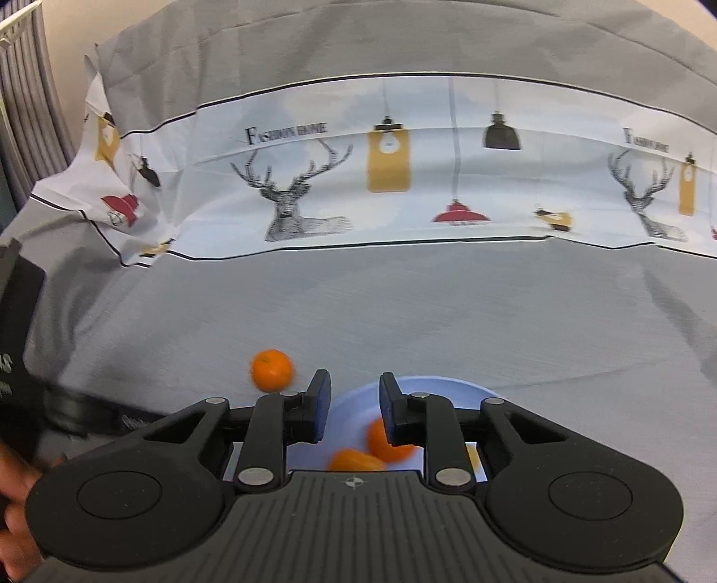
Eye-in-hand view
Query: Find the depth of the spot at pixel (496, 306). No need to be exact.
Result: Looks like 327 millimeters.
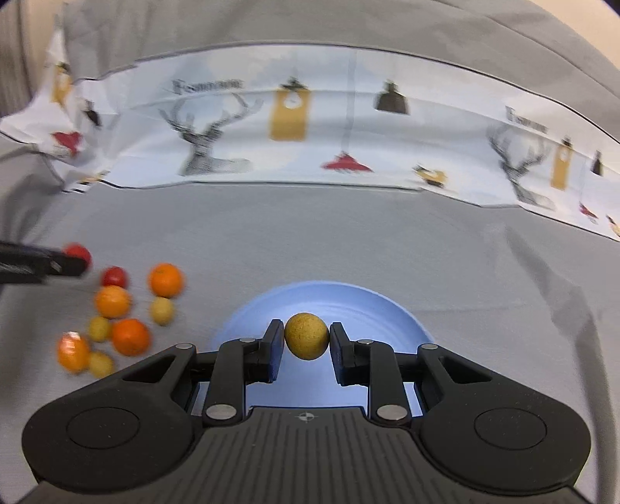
Query: Find the depth of the spot at pixel (168, 340). No need to be exact.
Result: Looks like 250 millimeters.
